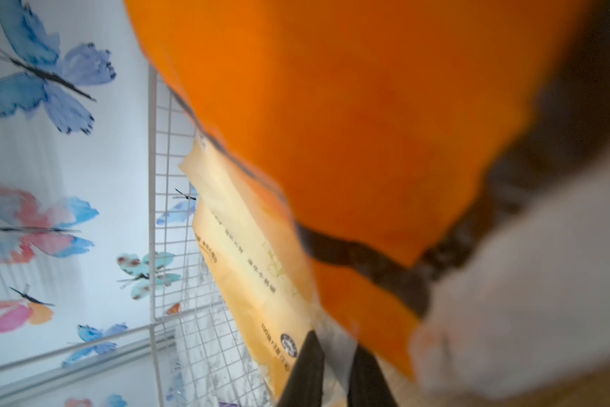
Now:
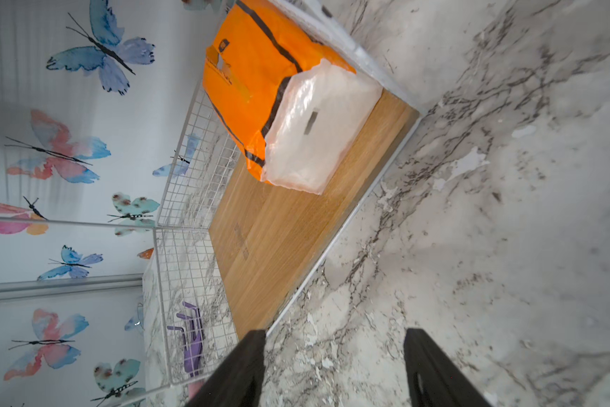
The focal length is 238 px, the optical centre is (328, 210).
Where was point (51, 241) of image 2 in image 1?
[62, 324]
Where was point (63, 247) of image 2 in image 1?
[78, 327]
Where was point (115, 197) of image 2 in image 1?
[120, 260]
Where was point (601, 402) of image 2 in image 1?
out of view
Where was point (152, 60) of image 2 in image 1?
[113, 75]
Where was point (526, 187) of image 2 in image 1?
out of view
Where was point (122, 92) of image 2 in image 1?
[87, 130]
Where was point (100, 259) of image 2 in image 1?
[124, 327]
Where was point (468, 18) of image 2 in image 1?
out of view
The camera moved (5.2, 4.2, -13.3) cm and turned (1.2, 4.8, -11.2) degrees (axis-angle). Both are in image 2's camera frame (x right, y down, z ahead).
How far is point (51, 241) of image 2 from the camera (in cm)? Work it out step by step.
Match in image 1: (62, 324)
Lens distortion: small, but non-square pixels can throw off triangulation
Depth ≈ 53.9 cm
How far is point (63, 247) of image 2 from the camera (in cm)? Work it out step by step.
Match in image 1: (78, 327)
Lens distortion: small, but non-square pixels can throw off triangulation
Depth ≈ 56.3 cm
